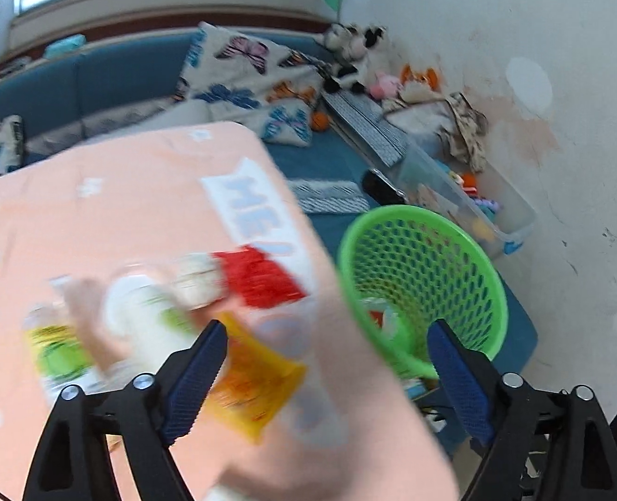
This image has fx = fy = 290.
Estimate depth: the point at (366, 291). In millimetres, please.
About 572 mm from the camera.
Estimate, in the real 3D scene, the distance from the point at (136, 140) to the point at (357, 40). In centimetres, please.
About 105.7 cm apart.
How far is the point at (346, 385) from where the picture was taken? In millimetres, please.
Around 260 mm.
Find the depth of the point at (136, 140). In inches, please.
Somewhere near 16.4 in.
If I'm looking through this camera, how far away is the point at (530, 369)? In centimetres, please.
It's 77.3 cm away.
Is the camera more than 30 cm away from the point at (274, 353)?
Nope
